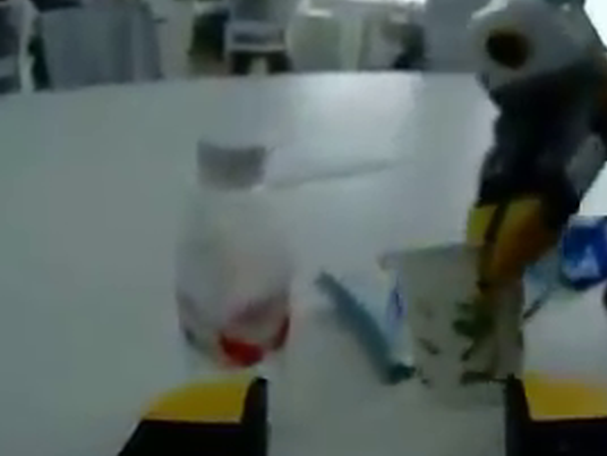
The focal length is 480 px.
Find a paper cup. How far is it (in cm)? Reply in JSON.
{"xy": [465, 332], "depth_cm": 21.5}
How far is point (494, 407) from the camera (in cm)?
29.6
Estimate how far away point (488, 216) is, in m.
0.247
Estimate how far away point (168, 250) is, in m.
0.423
